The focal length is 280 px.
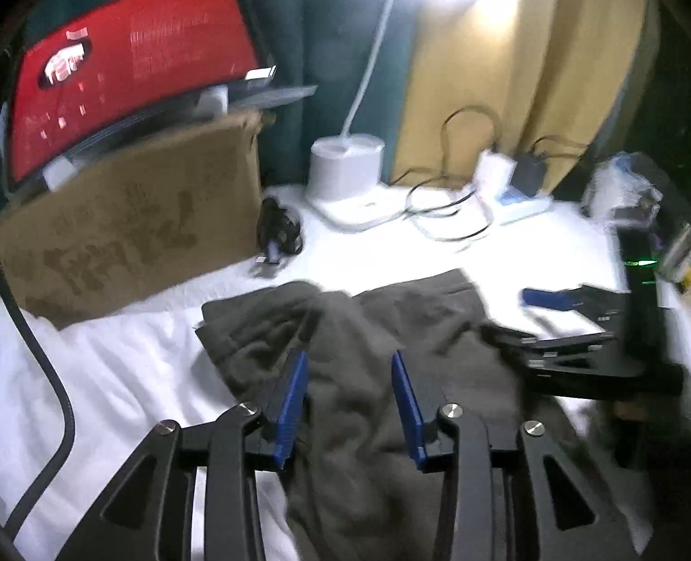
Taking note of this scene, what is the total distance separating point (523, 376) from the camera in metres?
0.156

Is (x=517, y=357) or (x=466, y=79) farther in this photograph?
(x=466, y=79)

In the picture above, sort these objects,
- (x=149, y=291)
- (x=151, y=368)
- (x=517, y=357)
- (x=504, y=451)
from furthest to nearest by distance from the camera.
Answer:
(x=149, y=291) > (x=517, y=357) > (x=151, y=368) > (x=504, y=451)

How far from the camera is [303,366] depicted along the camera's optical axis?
0.110 m

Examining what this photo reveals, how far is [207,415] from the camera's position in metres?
0.121

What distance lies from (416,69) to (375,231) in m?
0.207

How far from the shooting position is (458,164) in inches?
13.72

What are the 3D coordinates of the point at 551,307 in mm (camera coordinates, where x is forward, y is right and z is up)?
(210, 195, -24)

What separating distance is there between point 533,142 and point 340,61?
331mm

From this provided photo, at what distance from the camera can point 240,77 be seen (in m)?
0.171

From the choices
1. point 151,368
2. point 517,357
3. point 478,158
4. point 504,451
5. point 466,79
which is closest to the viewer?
point 504,451

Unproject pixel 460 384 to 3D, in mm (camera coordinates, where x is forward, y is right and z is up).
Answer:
(164, 76, -69)

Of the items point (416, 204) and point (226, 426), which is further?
point (416, 204)

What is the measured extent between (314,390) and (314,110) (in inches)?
11.31

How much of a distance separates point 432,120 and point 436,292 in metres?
0.236

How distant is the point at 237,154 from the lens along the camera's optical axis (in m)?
0.179

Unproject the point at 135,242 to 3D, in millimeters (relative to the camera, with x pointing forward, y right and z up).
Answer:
(170, -163, 31)

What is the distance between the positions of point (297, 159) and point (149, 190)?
0.631 feet

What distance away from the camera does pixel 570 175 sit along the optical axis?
37.3 cm

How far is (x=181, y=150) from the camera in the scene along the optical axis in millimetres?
153

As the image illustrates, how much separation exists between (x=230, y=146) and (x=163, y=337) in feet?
0.451

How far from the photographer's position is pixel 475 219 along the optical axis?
0.346 m

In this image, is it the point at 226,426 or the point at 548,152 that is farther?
the point at 548,152
